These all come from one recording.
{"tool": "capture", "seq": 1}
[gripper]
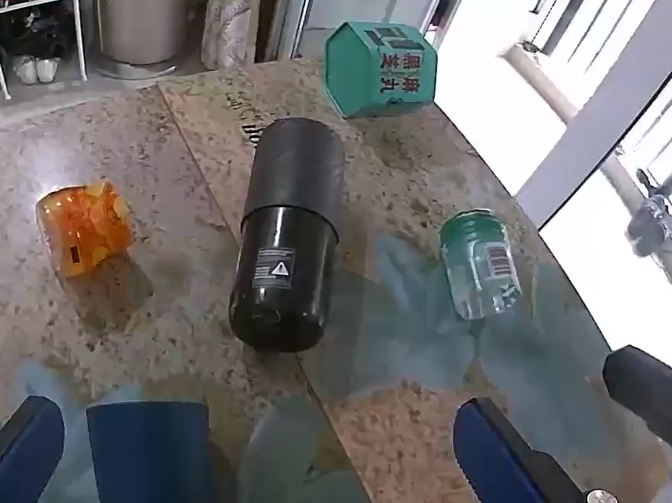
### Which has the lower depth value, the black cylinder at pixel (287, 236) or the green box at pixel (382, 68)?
The black cylinder

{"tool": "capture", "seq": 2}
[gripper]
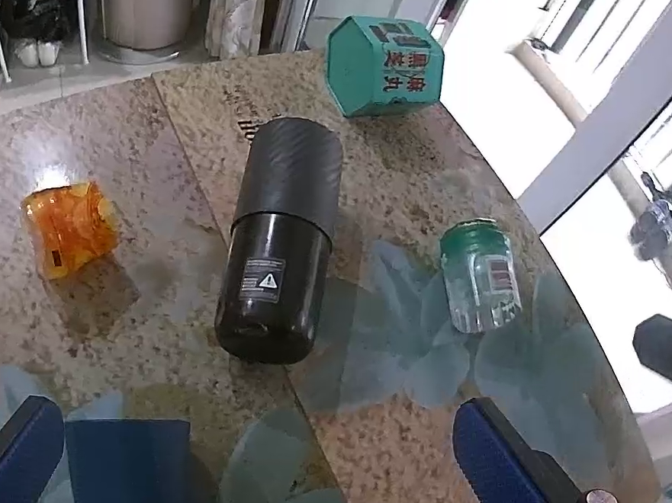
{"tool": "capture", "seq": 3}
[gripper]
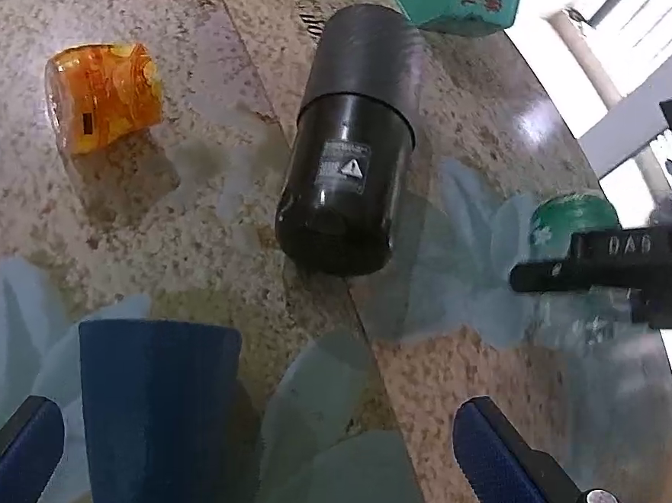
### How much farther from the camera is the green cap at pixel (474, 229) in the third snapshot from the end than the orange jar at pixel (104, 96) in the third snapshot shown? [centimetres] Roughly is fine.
14 cm

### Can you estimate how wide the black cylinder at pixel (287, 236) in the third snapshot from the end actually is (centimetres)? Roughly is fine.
Roughly 7 cm

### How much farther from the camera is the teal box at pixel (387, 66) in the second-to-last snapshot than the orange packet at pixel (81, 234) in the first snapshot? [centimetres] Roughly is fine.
9 cm

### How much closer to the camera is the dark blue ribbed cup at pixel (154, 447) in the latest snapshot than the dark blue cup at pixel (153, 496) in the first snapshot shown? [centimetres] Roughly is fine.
5 cm

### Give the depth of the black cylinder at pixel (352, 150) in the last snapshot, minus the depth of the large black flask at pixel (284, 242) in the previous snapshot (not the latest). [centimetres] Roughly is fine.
-7 cm

